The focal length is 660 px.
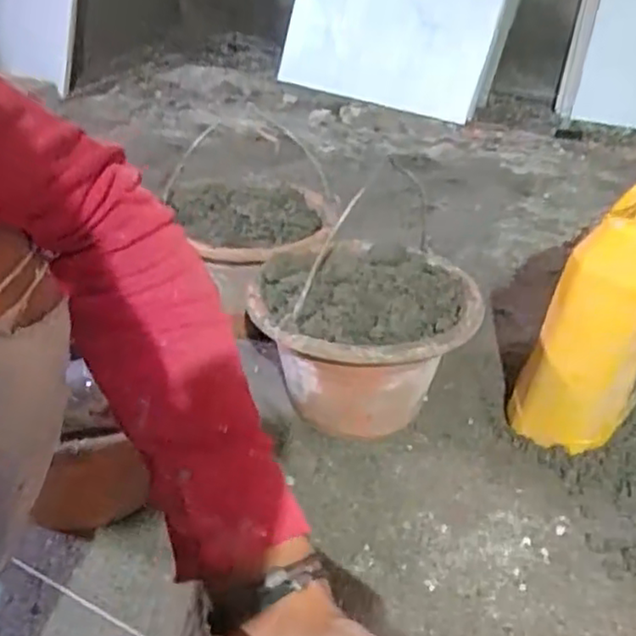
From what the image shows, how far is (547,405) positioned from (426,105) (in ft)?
5.698

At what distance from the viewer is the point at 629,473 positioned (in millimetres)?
734

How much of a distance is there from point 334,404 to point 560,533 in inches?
10.55

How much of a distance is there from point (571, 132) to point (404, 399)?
4.857 feet

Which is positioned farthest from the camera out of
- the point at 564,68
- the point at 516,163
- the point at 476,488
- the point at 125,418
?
the point at 564,68

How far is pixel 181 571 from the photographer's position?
328 millimetres

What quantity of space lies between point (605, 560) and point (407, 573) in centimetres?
19.5

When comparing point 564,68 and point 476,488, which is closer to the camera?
point 476,488

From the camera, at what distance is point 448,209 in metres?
1.354

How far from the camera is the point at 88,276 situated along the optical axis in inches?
13.08

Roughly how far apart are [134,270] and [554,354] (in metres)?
0.537

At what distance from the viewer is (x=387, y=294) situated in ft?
2.355

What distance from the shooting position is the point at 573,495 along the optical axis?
71.5 cm

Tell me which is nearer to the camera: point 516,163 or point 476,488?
point 476,488

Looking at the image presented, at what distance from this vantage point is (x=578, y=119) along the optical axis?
1905 mm

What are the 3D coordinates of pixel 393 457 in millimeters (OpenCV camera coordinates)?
(85, 159, 748)

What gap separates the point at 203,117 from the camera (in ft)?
5.485

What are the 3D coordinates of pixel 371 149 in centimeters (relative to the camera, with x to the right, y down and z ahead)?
(12.7, -40.8, 163.2)

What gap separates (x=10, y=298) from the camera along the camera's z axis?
10.64 inches

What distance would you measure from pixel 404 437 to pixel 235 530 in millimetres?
483

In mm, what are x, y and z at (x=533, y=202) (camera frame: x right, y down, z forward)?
(451, -241, 1415)

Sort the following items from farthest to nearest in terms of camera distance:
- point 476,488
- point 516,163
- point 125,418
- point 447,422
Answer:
point 516,163 > point 447,422 > point 476,488 > point 125,418

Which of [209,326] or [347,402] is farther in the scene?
[347,402]
